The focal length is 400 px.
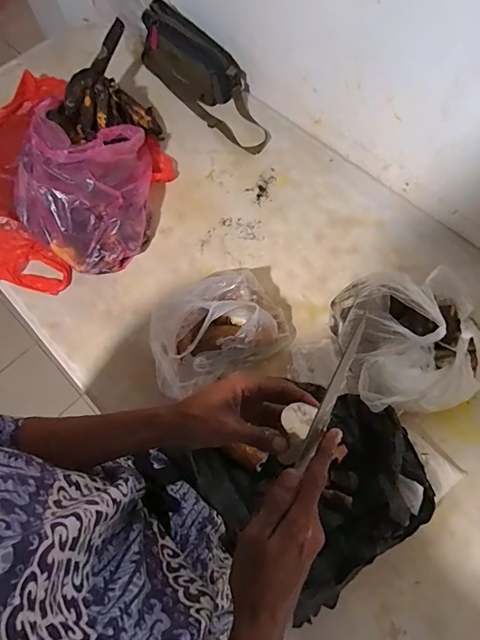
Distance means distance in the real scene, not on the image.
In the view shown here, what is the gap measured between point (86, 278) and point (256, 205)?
15.41 inches

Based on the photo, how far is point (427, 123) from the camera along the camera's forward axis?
71.0 cm

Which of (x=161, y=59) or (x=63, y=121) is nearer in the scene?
(x=63, y=121)

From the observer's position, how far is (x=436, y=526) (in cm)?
62.7

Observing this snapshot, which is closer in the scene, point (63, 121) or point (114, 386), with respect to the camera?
point (114, 386)

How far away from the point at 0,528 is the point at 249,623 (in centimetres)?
20.8

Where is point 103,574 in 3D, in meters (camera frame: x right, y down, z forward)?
(-0.109, 0.203, 0.326)

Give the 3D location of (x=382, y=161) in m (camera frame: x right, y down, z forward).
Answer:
(0.303, -0.338, 0.857)

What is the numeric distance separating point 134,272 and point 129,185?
0.562ft

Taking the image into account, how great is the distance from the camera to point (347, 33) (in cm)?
73.0

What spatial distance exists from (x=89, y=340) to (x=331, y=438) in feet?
1.809

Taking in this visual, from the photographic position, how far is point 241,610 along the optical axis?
0.330m

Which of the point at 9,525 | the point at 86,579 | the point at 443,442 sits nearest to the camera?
the point at 9,525

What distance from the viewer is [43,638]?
233mm

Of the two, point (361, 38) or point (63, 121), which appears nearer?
point (361, 38)

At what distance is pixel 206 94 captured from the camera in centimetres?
96.6

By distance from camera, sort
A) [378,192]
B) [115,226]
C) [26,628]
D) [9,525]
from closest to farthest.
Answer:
[26,628] → [9,525] → [115,226] → [378,192]

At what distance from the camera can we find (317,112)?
0.895m

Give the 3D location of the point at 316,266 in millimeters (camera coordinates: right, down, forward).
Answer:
(156, -110, 825)

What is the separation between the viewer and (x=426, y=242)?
0.825m

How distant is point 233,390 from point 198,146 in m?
0.745

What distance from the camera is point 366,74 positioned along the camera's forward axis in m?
0.743

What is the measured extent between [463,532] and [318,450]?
429 millimetres
